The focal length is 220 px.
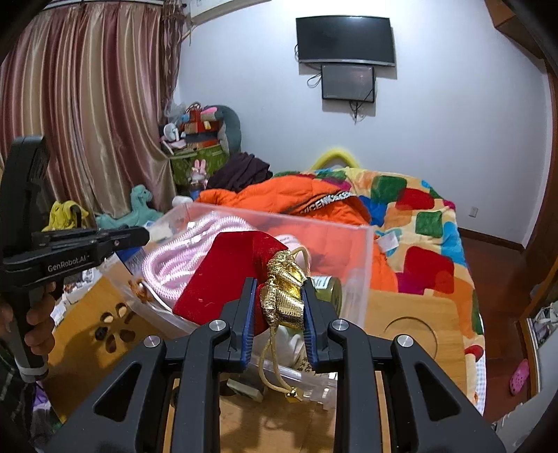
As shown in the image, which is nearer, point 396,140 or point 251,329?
point 251,329

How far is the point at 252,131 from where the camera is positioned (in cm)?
178.2

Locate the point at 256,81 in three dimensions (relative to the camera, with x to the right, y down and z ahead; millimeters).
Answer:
(-163, -1287, 1519)

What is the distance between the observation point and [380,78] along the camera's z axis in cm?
114.3

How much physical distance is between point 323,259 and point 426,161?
1.660 m

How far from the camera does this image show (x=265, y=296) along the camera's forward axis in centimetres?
10.2

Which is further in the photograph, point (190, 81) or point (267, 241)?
point (190, 81)

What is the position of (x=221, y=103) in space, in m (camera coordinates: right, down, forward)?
(-0.508, -1.209, 1.732)

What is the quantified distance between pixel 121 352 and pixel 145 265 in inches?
4.98

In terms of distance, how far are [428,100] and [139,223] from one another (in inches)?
98.47

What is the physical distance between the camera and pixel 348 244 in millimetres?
221

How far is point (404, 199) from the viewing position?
691 mm

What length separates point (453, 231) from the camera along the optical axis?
0.494 meters

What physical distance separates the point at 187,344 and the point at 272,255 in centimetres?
7.0

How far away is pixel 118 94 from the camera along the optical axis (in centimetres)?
115.6

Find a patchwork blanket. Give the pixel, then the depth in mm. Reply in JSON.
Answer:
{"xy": [425, 223], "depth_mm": 553}

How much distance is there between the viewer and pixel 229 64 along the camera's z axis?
1497 millimetres

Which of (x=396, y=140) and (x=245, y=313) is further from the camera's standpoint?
(x=396, y=140)
